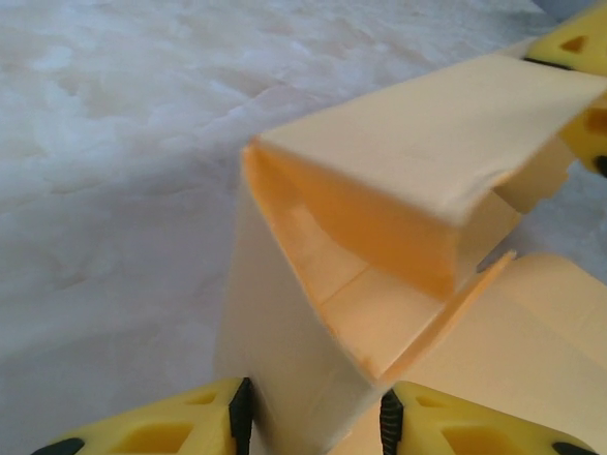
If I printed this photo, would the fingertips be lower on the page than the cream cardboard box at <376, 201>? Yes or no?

yes

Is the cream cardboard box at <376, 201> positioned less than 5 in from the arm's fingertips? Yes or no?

yes

